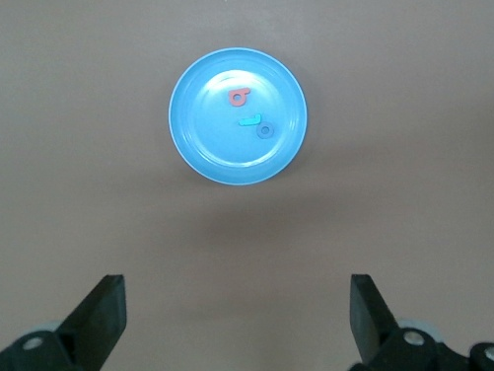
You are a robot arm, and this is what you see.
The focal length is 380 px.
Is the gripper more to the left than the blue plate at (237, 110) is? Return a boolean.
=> False
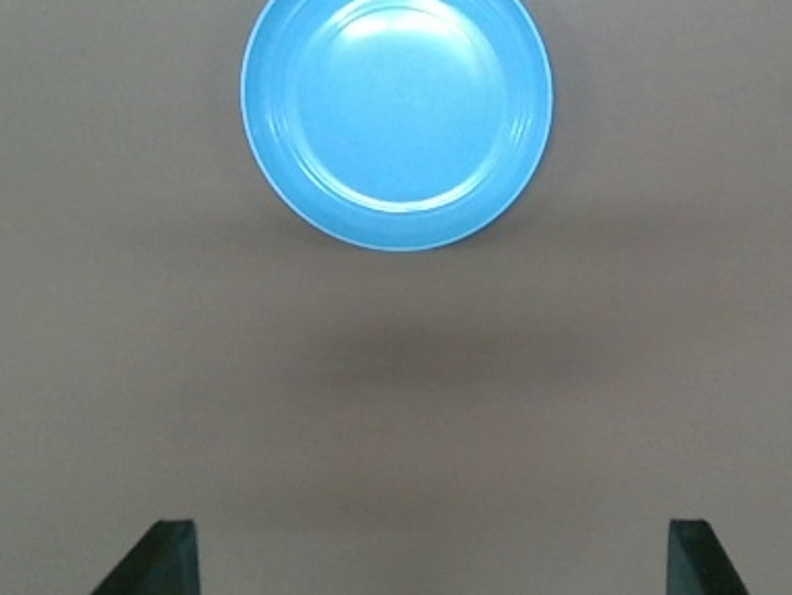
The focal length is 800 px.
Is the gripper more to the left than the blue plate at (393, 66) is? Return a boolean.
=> False
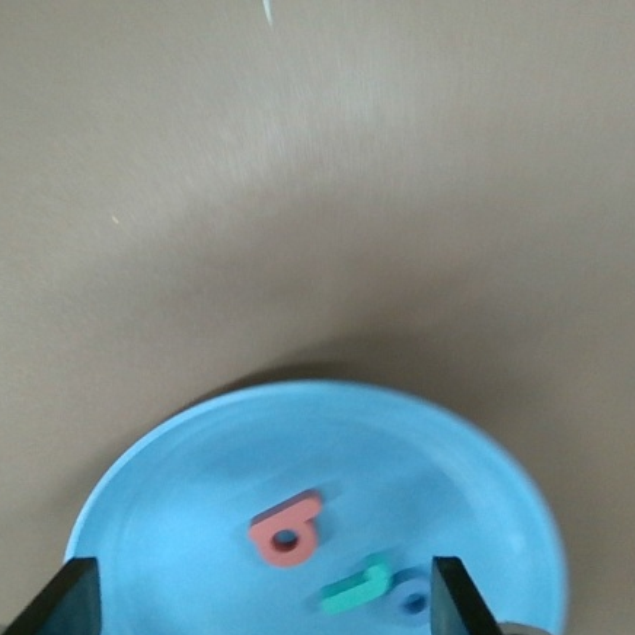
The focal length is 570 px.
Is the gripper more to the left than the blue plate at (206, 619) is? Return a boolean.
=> False
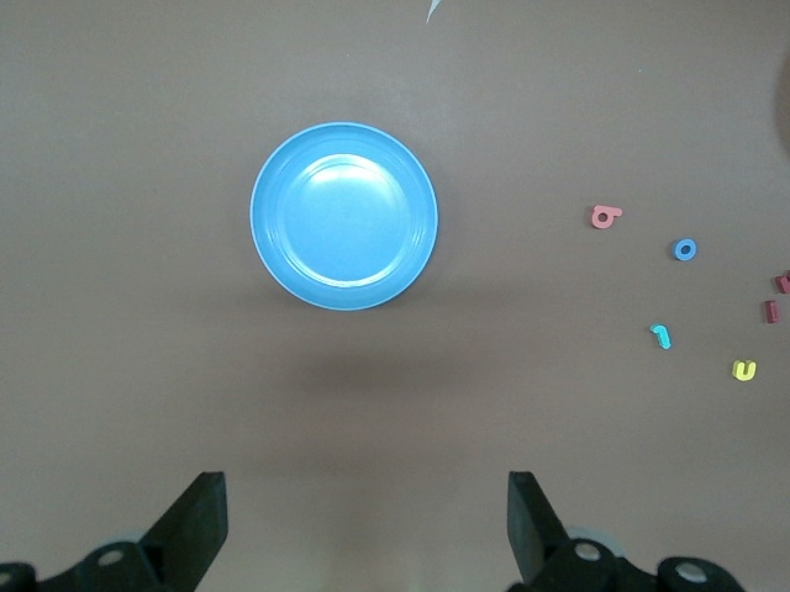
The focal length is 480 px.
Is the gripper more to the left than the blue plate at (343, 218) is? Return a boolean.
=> False
